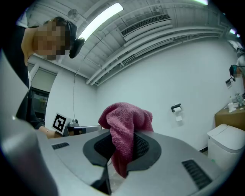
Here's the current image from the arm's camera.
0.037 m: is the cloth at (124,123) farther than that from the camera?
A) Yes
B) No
A) Yes
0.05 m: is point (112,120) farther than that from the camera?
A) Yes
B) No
A) Yes
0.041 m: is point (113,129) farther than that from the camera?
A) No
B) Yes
B) Yes
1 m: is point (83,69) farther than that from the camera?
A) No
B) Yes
B) Yes
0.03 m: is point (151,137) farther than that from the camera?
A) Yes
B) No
A) Yes
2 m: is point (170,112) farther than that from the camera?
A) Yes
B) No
B) No
